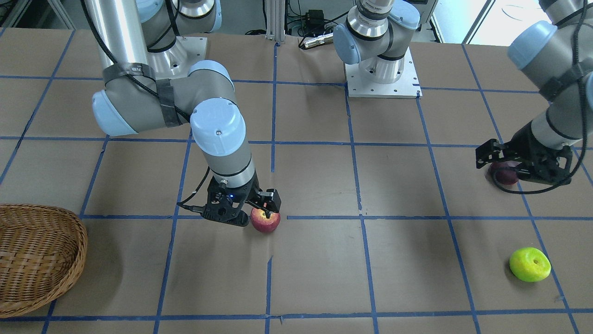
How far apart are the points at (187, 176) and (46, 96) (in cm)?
56.2
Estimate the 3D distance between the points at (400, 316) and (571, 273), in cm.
46.7
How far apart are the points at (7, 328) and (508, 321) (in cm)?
111.6
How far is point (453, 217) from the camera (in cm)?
87.3
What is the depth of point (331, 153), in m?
0.96
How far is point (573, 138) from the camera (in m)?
0.54
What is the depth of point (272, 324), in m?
0.72
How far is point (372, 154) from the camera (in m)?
0.96
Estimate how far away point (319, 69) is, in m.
1.12
